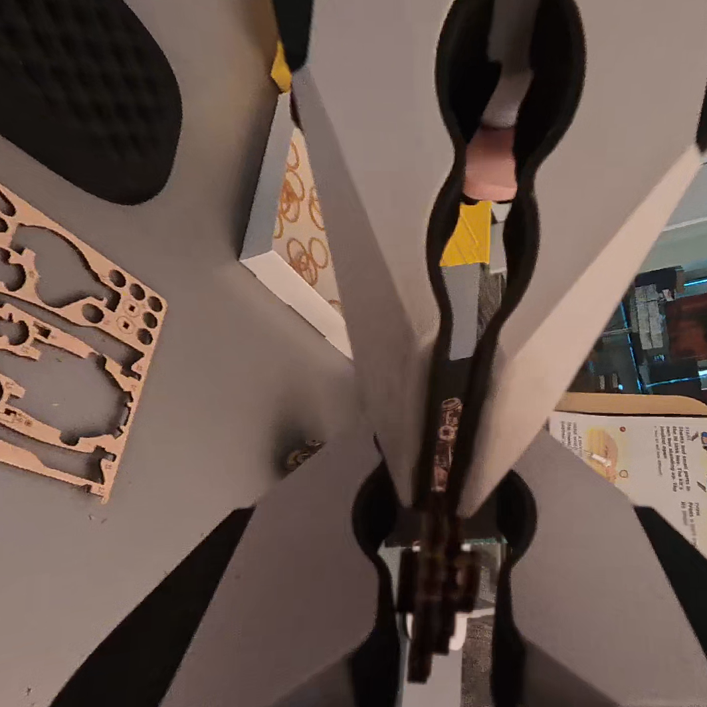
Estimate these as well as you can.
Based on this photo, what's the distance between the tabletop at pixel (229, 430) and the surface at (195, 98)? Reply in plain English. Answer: It's about 0.240 m.
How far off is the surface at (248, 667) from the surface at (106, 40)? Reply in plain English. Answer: Roughly 0.390 m.
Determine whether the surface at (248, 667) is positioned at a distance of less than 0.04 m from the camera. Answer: no
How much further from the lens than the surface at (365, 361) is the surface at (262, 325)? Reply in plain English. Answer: Roughly 0.374 m.
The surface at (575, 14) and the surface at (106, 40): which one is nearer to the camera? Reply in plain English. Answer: The surface at (575, 14) sits closer.
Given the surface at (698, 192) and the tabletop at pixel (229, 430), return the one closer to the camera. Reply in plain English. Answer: The tabletop at pixel (229, 430) is closer to the camera.
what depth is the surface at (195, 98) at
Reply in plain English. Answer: The surface at (195, 98) sits about 0.452 m away.
